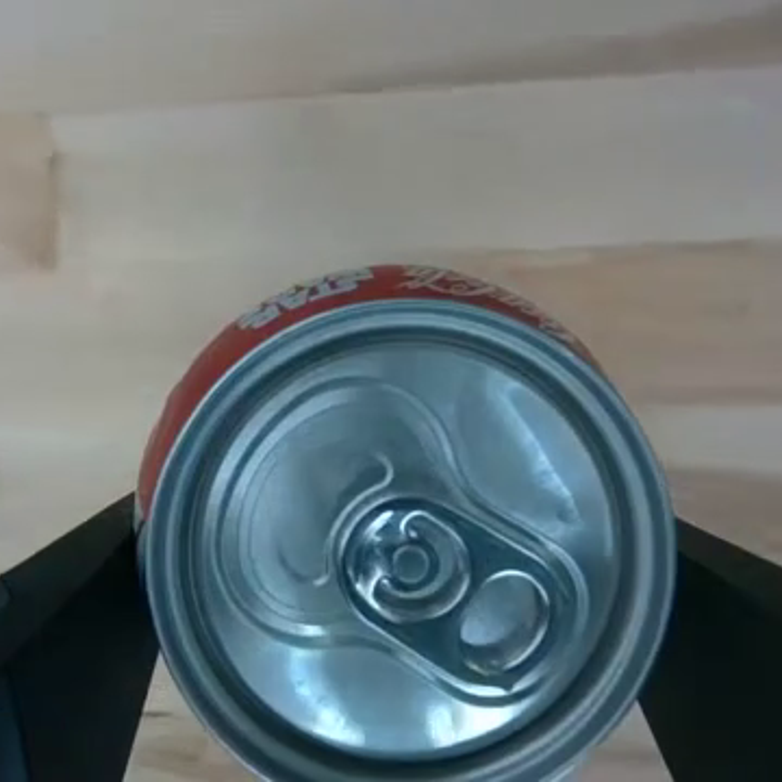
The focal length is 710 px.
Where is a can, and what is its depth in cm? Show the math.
Pixel: (407, 522)
Edges: (140, 523), (672, 523)
Size in pixels = 672 − 140 = 532 px
Physical size ≈ 5.9 cm
Depth = focal length × physical size ÷ size in pixels = 710 × 5.9 ÷ 532 = 7.9 cm
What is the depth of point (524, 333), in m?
0.08
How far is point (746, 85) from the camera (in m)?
0.18
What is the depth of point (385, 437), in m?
0.08
